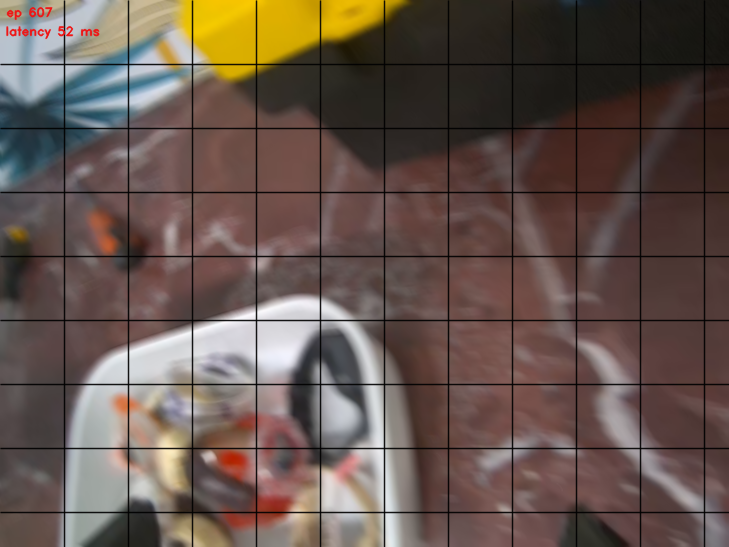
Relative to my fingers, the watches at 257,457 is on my left.
